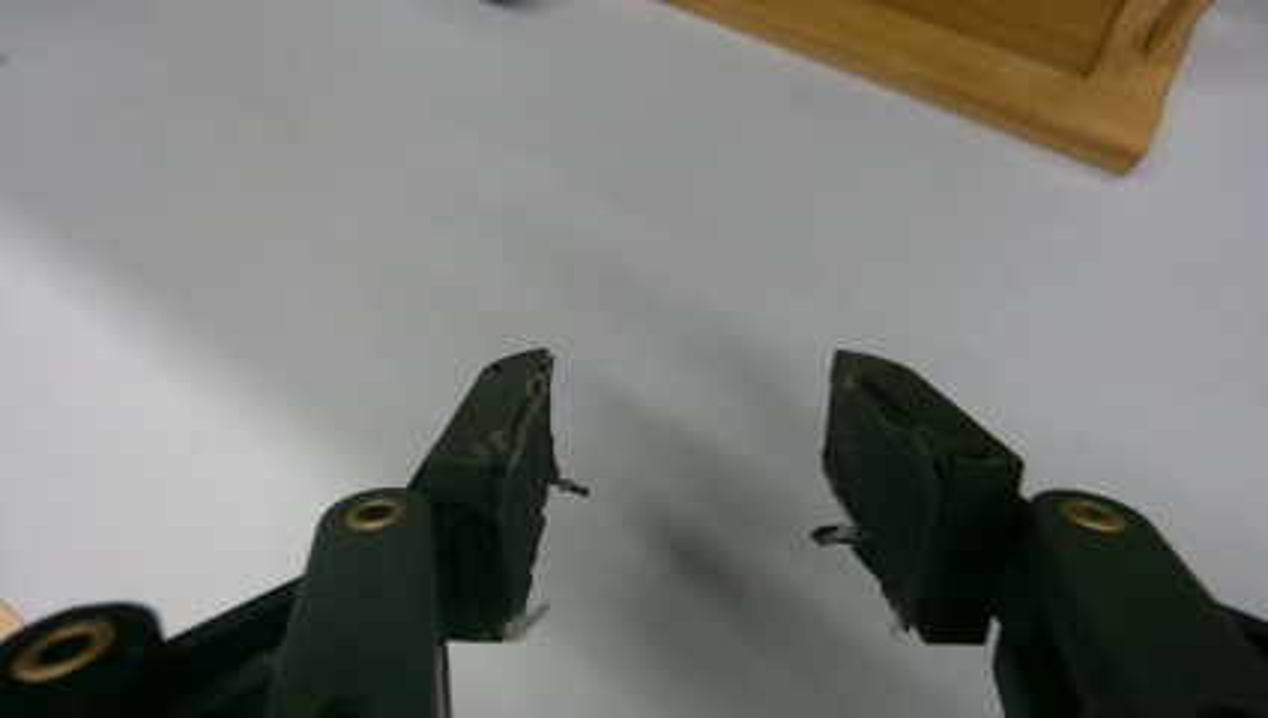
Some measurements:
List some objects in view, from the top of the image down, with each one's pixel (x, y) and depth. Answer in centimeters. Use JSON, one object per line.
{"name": "wooden tray", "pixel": [1084, 79], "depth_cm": 18.5}
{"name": "black object", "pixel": [393, 575], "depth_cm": 7.2}
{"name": "black object", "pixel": [1099, 614], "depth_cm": 6.6}

